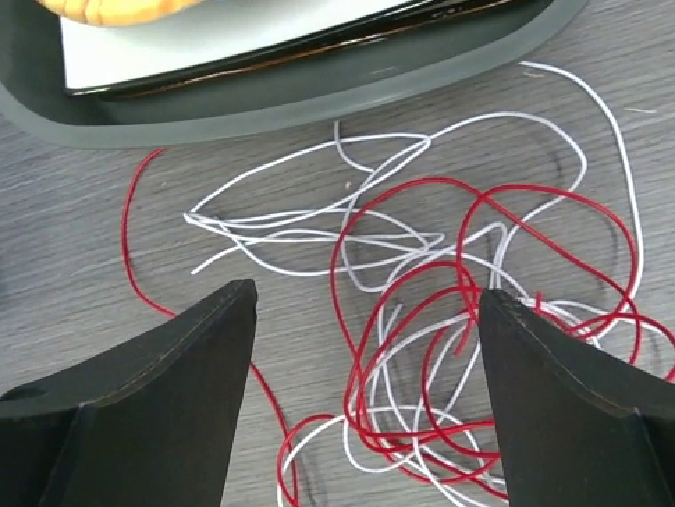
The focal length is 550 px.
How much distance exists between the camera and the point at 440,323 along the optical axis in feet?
0.78

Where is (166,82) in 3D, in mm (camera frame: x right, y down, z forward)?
(-73, -73, 236)

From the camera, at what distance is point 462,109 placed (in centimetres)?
23.7

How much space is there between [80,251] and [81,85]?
3.44 inches

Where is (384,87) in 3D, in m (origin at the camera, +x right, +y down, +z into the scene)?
(0.016, -0.056, 0.182)

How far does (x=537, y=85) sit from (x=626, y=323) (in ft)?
0.36

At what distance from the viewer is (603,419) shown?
0.227 ft

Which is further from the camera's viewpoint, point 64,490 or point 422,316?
point 422,316

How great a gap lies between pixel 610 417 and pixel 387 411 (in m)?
0.18

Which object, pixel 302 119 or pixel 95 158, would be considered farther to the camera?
pixel 95 158

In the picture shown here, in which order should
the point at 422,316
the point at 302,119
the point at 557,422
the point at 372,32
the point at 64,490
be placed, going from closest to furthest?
the point at 64,490, the point at 557,422, the point at 302,119, the point at 372,32, the point at 422,316

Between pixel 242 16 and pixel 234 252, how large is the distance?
0.10 meters

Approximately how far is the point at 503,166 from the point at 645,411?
0.598 feet

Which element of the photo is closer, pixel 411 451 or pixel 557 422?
pixel 557 422

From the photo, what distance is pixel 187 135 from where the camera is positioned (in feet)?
0.65

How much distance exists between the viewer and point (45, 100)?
0.23 meters

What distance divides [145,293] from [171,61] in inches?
4.37

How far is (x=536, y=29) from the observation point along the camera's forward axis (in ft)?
0.56

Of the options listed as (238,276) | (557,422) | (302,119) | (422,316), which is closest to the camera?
(557,422)

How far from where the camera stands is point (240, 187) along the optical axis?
0.26m

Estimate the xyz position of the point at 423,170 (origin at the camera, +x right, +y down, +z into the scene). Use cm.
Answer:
(3.9, -3.7, 24.1)

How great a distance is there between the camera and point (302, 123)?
190 mm

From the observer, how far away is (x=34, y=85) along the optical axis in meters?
0.23
